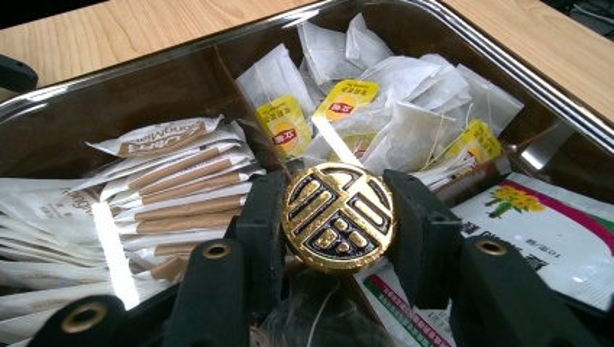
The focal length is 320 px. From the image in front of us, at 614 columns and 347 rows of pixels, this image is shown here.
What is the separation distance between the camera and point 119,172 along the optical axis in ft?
0.490

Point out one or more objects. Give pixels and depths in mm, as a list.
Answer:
- tray [507, 65]: 155 mm

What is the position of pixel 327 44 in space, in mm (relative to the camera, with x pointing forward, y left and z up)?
(182, -12, 75)

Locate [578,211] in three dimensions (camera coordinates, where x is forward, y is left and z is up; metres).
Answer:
(0.132, -0.115, -0.016)

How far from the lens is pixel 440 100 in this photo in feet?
0.510

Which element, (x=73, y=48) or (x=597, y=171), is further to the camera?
(x=73, y=48)

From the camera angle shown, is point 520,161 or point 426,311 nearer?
point 426,311

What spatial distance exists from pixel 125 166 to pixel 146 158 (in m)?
0.010

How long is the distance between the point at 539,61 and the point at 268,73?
0.221 meters

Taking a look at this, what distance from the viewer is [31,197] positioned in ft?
0.461

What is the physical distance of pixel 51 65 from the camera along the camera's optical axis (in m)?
0.248

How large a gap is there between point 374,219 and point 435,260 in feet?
0.054

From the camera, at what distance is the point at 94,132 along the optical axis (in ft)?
0.550

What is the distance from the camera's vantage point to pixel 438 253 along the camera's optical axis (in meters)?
0.069

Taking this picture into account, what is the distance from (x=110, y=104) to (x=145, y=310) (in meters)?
0.139

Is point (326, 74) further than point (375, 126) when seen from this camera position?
Yes

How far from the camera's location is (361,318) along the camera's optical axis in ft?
0.327

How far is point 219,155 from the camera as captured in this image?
0.506 feet
